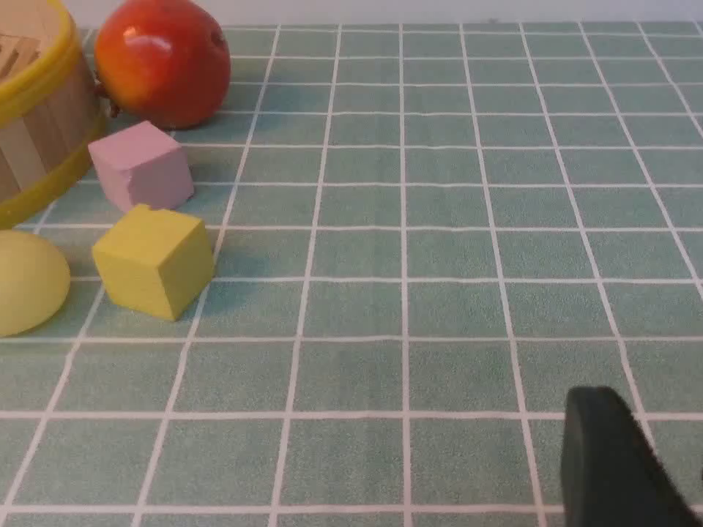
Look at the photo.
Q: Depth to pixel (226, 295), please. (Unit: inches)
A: Somewhere near 12.9 inches.
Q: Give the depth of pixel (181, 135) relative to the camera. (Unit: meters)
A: About 0.438 meters.
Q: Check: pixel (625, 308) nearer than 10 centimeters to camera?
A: no
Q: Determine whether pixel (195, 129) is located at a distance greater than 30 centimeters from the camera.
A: yes
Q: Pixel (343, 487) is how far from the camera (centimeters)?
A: I'd estimate 24.9 centimeters.
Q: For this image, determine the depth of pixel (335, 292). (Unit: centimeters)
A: 32.7 centimeters.
